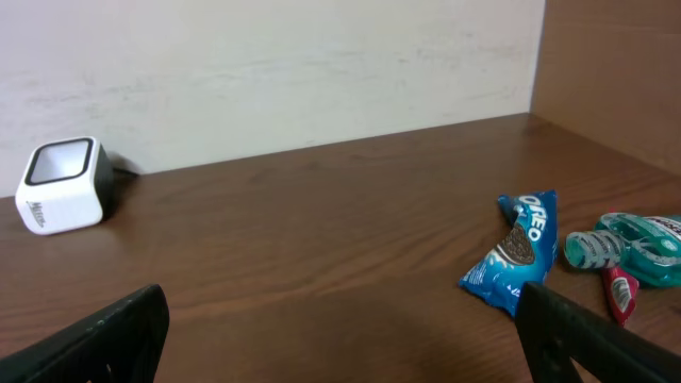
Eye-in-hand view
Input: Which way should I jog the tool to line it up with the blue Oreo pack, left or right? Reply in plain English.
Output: For the blue Oreo pack, it's right.
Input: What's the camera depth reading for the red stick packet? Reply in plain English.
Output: Roughly 28.0 centimeters from the viewpoint.
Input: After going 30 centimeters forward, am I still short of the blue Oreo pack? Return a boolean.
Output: false
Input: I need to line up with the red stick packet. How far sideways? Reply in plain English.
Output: 23.1 centimeters right, roughly.
